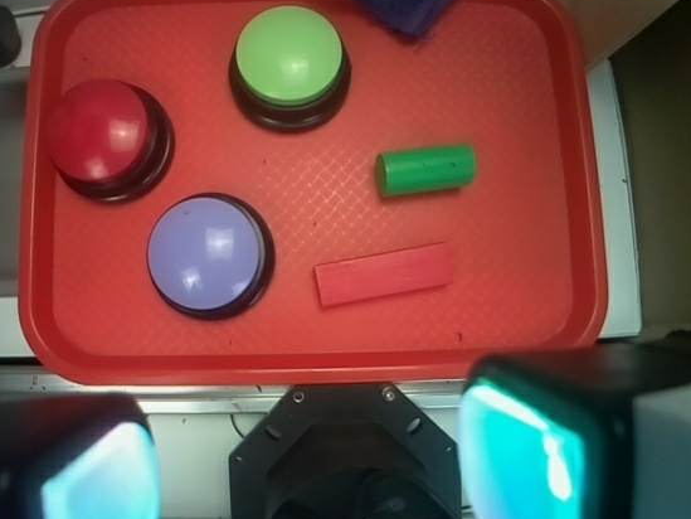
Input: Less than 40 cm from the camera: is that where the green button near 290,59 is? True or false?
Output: True.
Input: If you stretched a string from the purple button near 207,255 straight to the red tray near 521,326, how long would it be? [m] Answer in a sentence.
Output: A straight line from the purple button near 207,255 to the red tray near 521,326 would be 0.220 m long.
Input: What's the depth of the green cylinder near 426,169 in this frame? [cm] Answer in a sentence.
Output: The green cylinder near 426,169 lies at roughly 27.1 cm from the camera.
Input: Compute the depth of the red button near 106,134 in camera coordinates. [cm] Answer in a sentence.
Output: The estimated depth of the red button near 106,134 from the camera is 25.0 cm.
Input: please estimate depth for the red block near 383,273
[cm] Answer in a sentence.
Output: In camera coordinates, the red block near 383,273 has a depth of 27.9 cm.
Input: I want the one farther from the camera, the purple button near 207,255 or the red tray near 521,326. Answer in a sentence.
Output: Between the purple button near 207,255 and the red tray near 521,326, the one lying at greater depth is the red tray.
